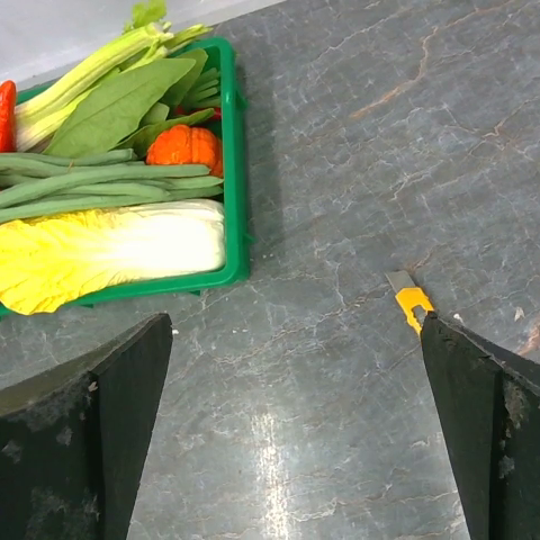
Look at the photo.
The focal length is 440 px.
The yellow utility knife near x=412, y=298 sideways from the fingers: how far, in m? Tell me briefly. 0.098 metres right.
What's the remaining forward stroke to the yellow utility knife near x=412, y=298, in m? Tell me briefly. Estimated 0.138 metres.
